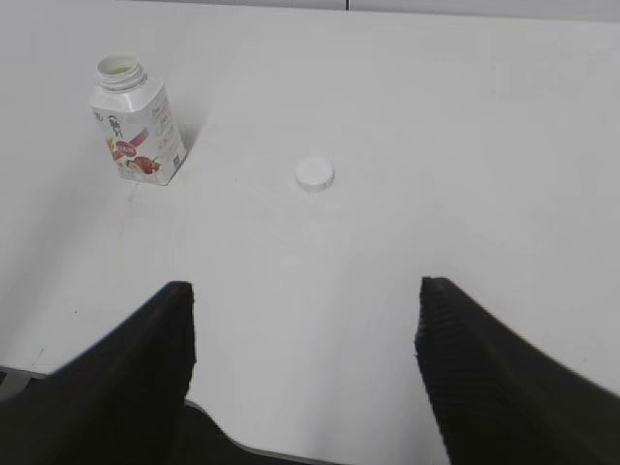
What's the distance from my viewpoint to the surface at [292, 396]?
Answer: About 336 mm
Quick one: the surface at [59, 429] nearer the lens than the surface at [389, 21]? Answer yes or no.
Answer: Yes
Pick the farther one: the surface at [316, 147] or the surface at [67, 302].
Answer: The surface at [316, 147]
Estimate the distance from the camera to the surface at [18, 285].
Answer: About 408 mm
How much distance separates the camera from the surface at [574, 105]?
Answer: About 532 mm
